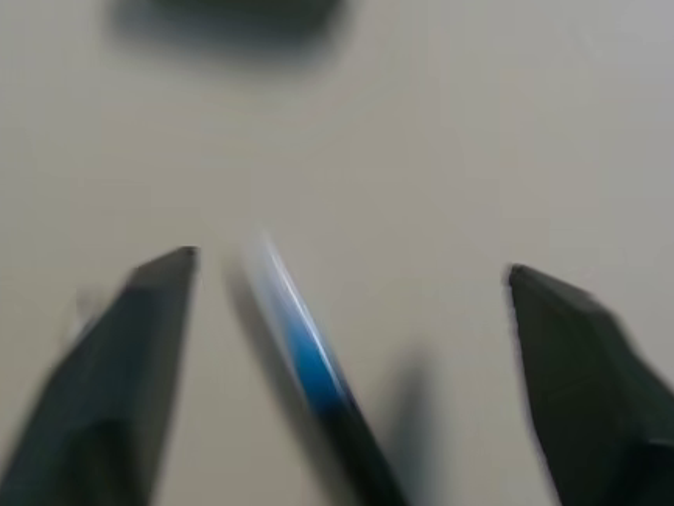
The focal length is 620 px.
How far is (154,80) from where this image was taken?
6.93 inches

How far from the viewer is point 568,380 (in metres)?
0.104

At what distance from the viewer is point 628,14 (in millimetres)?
197

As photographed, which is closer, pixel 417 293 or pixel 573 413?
pixel 573 413

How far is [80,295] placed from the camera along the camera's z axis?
0.157 metres

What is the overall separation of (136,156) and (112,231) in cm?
2.3

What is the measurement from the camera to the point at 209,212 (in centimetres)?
16.6

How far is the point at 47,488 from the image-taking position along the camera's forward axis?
68mm

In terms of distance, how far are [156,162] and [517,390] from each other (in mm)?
114

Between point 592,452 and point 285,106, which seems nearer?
point 592,452

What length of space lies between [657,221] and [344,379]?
0.326ft

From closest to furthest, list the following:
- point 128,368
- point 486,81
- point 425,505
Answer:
point 128,368 → point 425,505 → point 486,81

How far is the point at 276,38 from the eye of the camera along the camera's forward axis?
184mm

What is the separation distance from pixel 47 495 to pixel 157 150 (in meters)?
0.118

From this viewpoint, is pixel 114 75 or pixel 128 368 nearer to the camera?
pixel 128 368

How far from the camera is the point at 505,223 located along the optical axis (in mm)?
173

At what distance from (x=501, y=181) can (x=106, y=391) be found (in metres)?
0.129

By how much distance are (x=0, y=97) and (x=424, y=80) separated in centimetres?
12.4

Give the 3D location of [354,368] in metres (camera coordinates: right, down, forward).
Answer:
(0.004, 0.029, 0.158)

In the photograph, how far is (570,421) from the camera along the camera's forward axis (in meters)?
0.103

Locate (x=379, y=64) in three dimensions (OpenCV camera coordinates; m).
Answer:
(0.012, -0.056, 0.184)

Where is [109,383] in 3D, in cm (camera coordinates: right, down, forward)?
(-3.2, 1.8, 8.3)

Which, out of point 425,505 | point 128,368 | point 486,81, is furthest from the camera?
point 486,81
